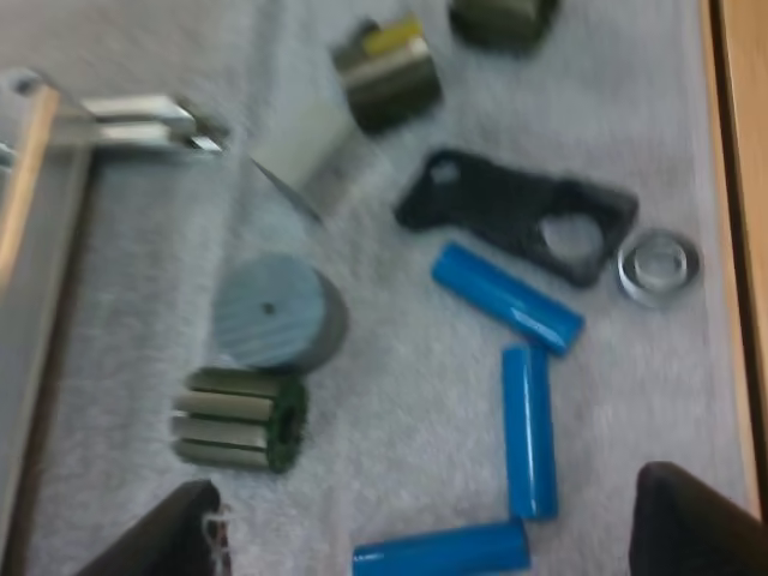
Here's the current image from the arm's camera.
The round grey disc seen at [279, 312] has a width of 2.1 inches.
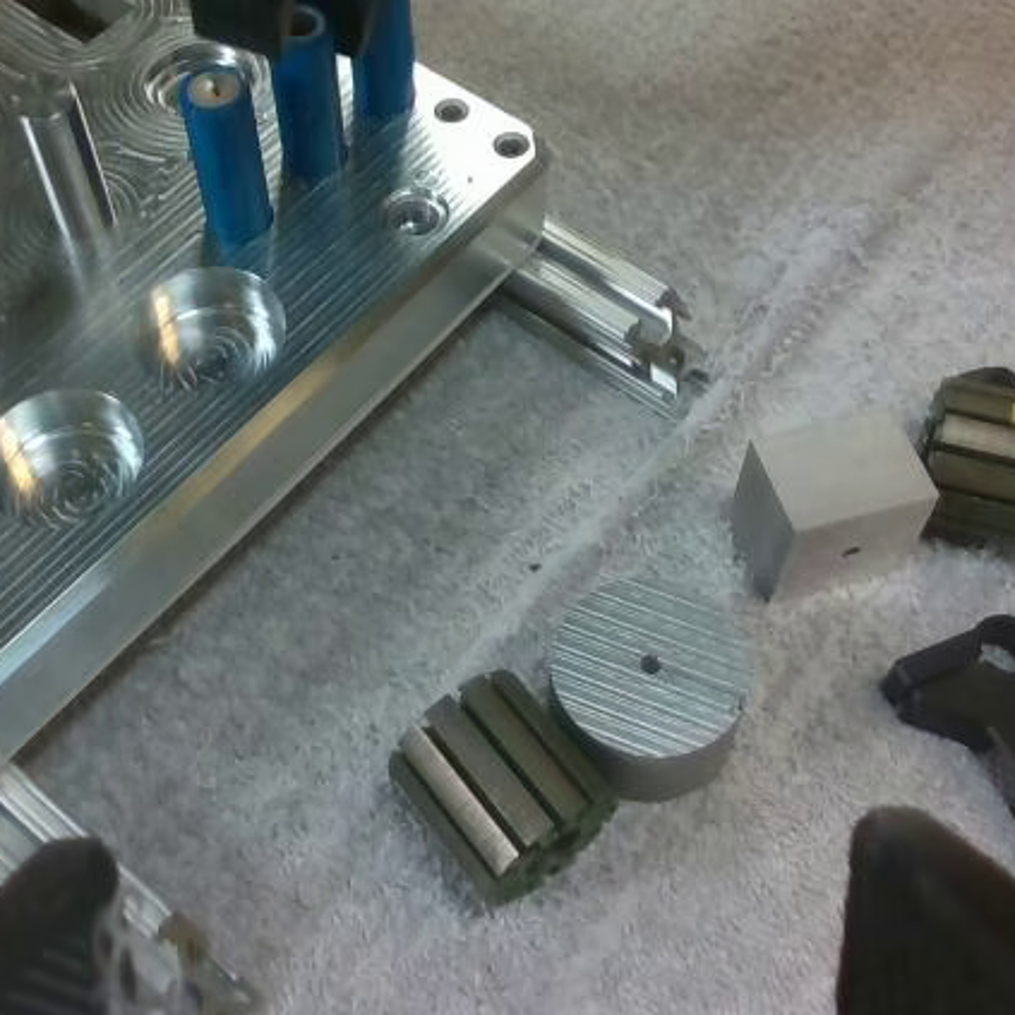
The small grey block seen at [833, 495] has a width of 2.1 inches.
